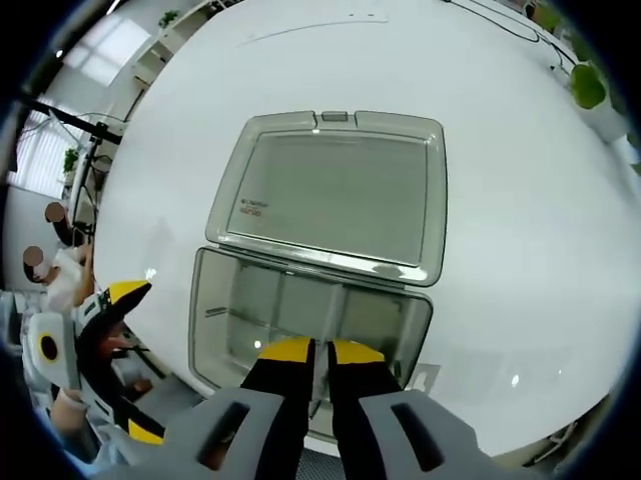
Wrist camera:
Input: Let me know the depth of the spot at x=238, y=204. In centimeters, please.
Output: 16 centimeters
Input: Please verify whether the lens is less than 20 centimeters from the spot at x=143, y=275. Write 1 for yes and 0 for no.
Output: 0
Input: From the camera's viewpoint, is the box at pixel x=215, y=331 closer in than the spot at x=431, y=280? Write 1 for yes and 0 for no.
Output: 0
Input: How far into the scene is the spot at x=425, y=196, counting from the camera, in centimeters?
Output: 12 centimeters
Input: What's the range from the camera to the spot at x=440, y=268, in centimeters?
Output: 10 centimeters
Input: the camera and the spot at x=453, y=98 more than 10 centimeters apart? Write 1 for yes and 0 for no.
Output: 1
